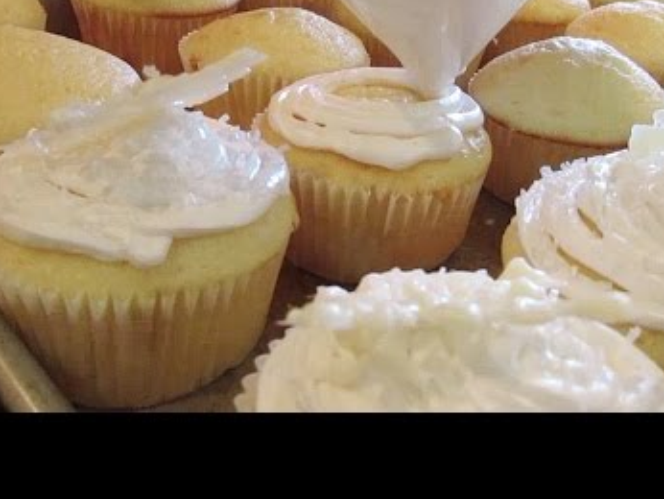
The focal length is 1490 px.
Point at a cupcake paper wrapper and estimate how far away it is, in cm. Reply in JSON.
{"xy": [375, 227], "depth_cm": 43.7}
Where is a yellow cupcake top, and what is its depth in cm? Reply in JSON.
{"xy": [569, 91], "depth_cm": 48.6}
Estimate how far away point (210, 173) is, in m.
0.384
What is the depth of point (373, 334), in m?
0.315
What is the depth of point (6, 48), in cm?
44.3
